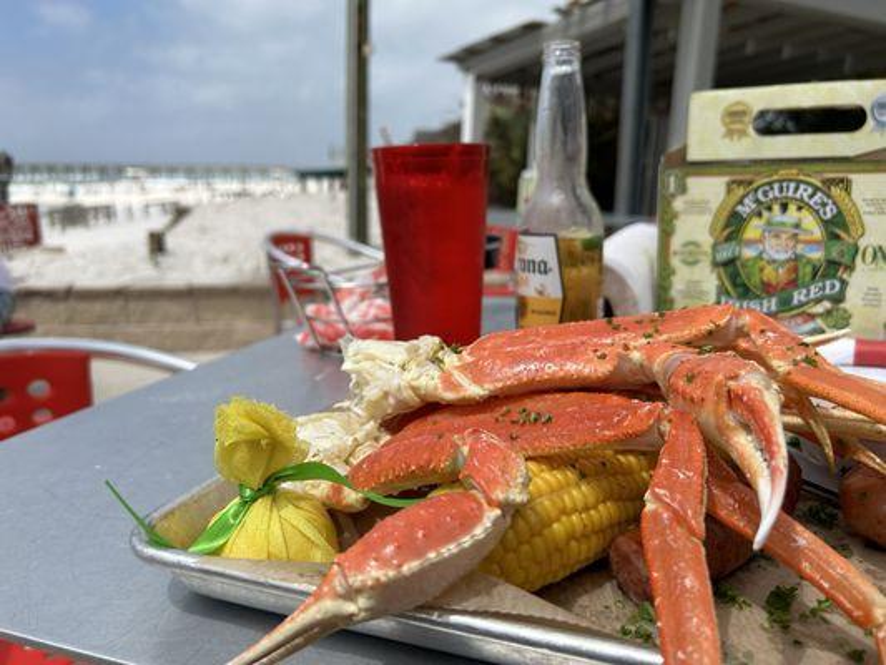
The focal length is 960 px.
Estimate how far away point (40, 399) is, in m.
0.969
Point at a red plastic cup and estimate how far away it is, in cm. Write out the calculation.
Location: (434, 236)
Edges: (429, 145), (439, 336)
Apparent size = sqrt((439 - 429)**2 + (336 - 145)**2) = 191 px
Actual size ~ 13.7 cm
Depth = focal length * actual size / apparent size = 960 * 13.7 / 191 = 68.9 cm
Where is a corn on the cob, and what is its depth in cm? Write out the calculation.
Location: (569, 516)
Edges: (494, 576), (644, 454)
Apparent size = sqrt((644 - 494)**2 + (576 - 454)**2) = 193 px
Actual size ~ 8.7 cm
Depth = focal length * actual size / apparent size = 960 * 8.7 / 193 = 43.3 cm
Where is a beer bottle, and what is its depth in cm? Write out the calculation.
Location: (561, 205)
Edges: (557, 321), (564, 42)
Apparent size = sqrt((564 - 557)**2 + (321 - 42)**2) = 279 px
Actual size ~ 20.9 cm
Depth = focal length * actual size / apparent size = 960 * 20.9 / 279 = 71.9 cm
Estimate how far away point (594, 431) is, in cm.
41.0
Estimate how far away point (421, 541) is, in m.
0.355
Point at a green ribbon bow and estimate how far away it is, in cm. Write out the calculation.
Location: (248, 499)
Edges: (142, 529), (418, 499)
Apparent size = sqrt((418 - 142)**2 + (529 - 499)**2) = 278 px
Actual size ~ 12.5 cm
Depth = focal length * actual size / apparent size = 960 * 12.5 / 278 = 43.2 cm
